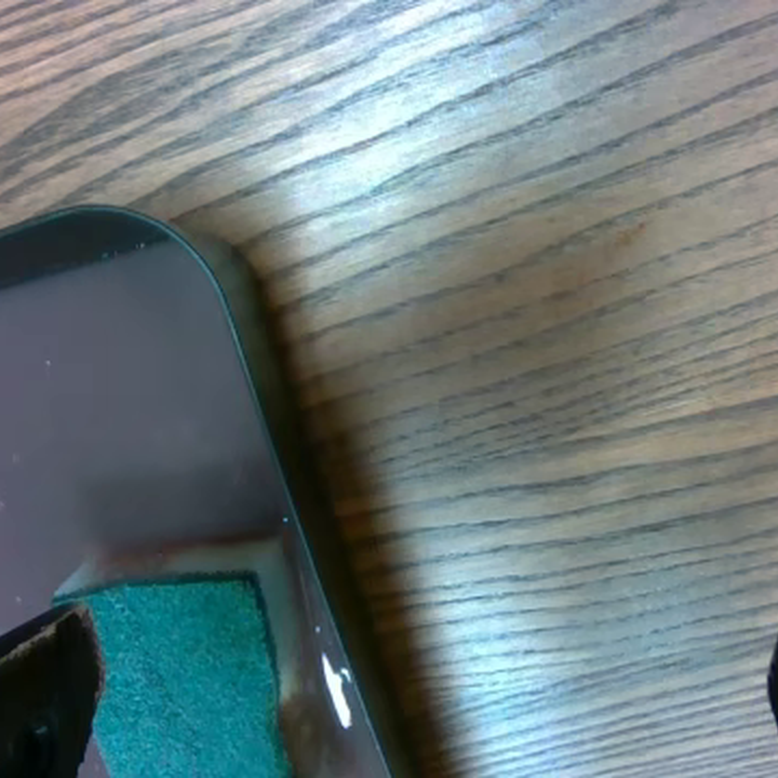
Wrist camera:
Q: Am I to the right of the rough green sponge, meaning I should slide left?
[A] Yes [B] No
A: [A] Yes
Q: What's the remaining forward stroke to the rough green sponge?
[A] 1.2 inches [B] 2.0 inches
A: [B] 2.0 inches
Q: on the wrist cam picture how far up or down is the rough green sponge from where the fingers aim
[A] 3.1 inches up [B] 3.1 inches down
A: [B] 3.1 inches down
